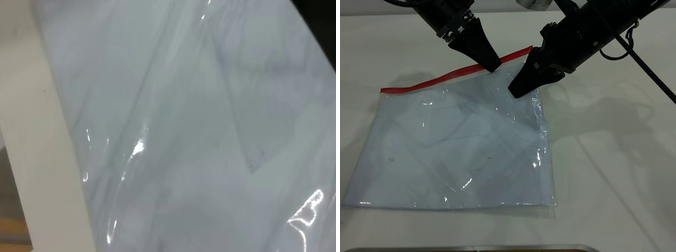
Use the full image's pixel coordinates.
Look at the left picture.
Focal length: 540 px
Operator: Work out how far the spot at pixel (72,137) is from the bag located at (172,140).
A. 15 cm B. 8 cm C. 4 cm
Robot: B
Operator: Guess how far the bag located at (172,140) is from the lens.
A. 26 cm B. 14 cm
Robot: A
Operator: Is the spot at pixel (6,122) nearer to the camera than the spot at pixel (204,127), or the other way round?
A. the spot at pixel (204,127) B. the spot at pixel (6,122)
Robot: A
Operator: The spot at pixel (23,92) farther than the spot at pixel (186,77) by?
A. 9 cm B. 6 cm
Robot: A
Operator: How far is the spot at pixel (204,127) from the spot at pixel (23,92)?
A. 15 cm B. 7 cm C. 32 cm D. 69 cm
Robot: A
Operator: Distance, the spot at pixel (149,74) to the spot at pixel (141,222)?
A. 79 cm B. 17 cm C. 8 cm D. 36 cm
Robot: C
Operator: Guess how far the spot at pixel (72,137) is from the lens.
A. 32 cm B. 45 cm
Robot: A
Operator: What's the length of the vector from the spot at pixel (6,122) to the spot at pixel (186,77)?
A. 15 cm B. 10 cm
Robot: A
